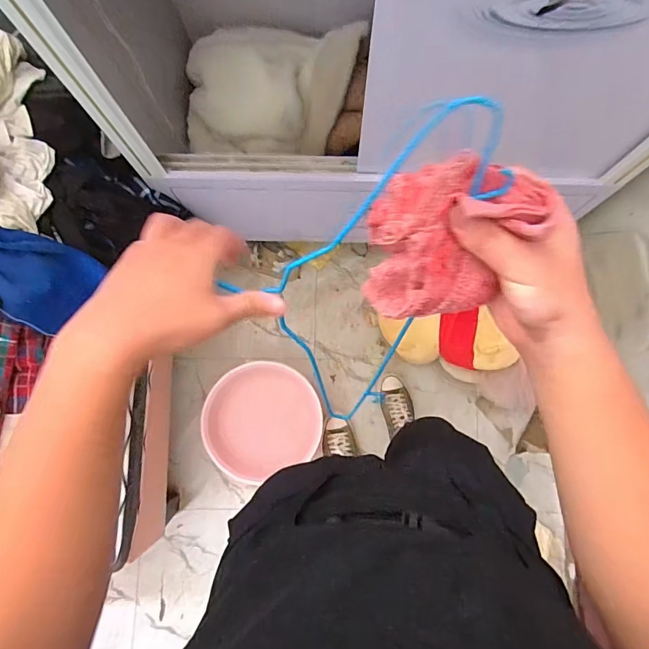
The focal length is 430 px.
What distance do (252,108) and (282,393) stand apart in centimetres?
81.3

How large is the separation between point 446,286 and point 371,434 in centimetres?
114.8

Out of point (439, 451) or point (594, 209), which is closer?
point (439, 451)

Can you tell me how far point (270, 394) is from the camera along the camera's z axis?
1.324 meters

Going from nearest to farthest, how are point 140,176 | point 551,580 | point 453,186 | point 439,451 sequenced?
point 453,186 < point 551,580 < point 439,451 < point 140,176

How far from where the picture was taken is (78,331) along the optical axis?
0.310 m

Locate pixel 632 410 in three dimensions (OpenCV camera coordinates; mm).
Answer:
(225, 62, 310)

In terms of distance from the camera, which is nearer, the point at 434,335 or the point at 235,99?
the point at 235,99

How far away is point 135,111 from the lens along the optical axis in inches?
32.48

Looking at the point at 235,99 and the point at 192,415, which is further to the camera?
the point at 192,415

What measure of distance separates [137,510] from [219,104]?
1.045 metres

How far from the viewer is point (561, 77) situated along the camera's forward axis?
3.066ft

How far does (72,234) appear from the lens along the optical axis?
88.1cm

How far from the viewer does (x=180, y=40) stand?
3.894 ft

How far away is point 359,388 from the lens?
1385 millimetres

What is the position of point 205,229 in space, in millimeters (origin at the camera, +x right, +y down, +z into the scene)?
(-105, -84, 375)

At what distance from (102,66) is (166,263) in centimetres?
59.2

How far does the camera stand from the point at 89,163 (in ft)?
3.046

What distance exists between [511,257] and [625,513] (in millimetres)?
196

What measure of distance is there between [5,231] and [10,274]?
0.080 m

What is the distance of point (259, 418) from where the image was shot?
1325 millimetres

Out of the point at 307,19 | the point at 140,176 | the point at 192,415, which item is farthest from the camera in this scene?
the point at 192,415

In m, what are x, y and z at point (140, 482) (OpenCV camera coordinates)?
(-0.447, 0.384, 1.033)
